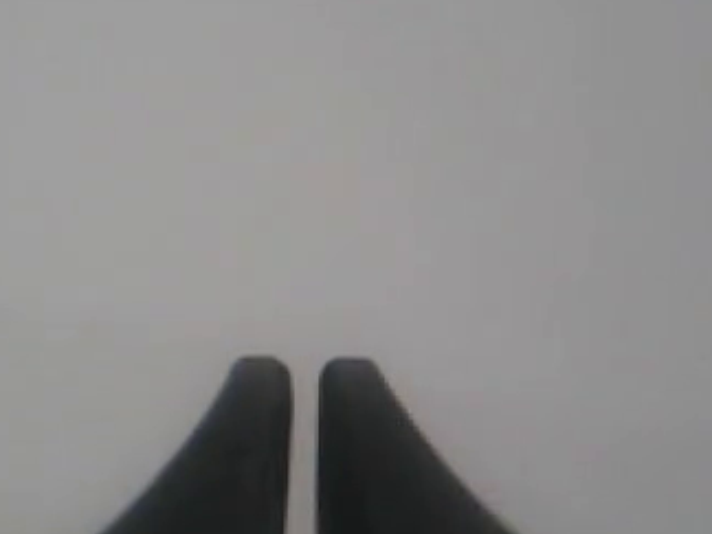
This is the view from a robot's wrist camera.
Need depth of pixel (236, 267) from the camera. I need it in inches. -> 23.7
What depth would a depth sensor at the camera report for pixel (348, 124)? I need it in inches. -> 22.5
please estimate depth for pixel (152, 271)
I need it in inches. -> 23.8
Compute the depth of pixel (18, 370) in camera coordinates. I need it in inches. -> 25.2
Let me check the distance from pixel (18, 370) to pixel (152, 271). I need it in inches. -> 4.3
Depth estimate for pixel (78, 418), please. I need it in inches. -> 25.7
Can you tell how far pixel (124, 124) is from the camera? I need it in inches. -> 22.4
